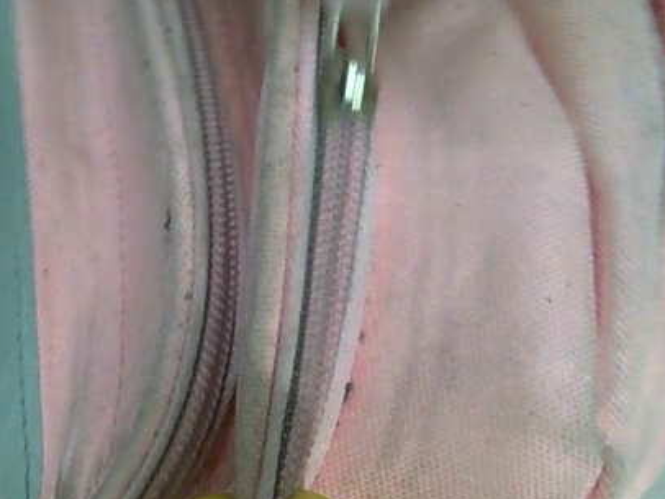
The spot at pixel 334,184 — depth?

4.0 inches

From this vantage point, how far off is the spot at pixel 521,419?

4.3 inches

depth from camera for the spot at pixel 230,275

4.3 inches

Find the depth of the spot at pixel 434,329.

4.6 inches

